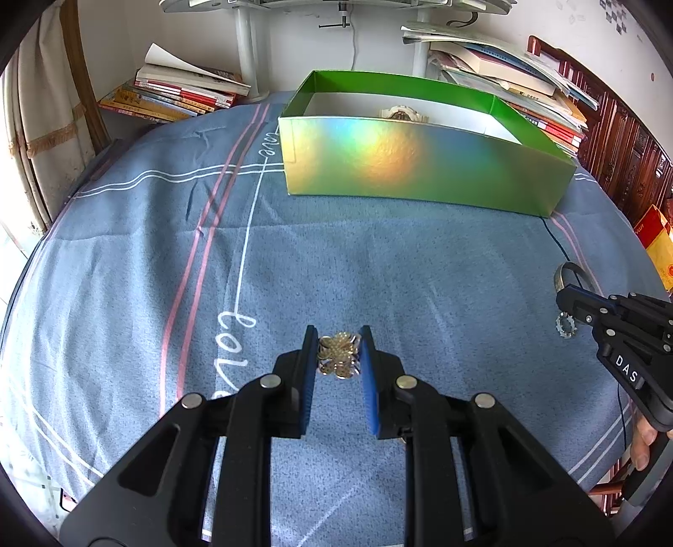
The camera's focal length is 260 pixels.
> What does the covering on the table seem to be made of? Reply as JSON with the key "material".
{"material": "fabric"}
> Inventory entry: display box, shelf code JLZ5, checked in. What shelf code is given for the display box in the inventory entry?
The shelf code for the display box is JLZ5.
> What is the distance between the camera and the blue cloth @ 379,274, in mm?
168 millimeters
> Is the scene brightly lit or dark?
The scene is brightly lit.
> Is it the point @ 402,112 or the spot at 345,211 that's closer to the camera?
the spot at 345,211
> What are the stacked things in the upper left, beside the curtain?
They are a stack of books and papers.
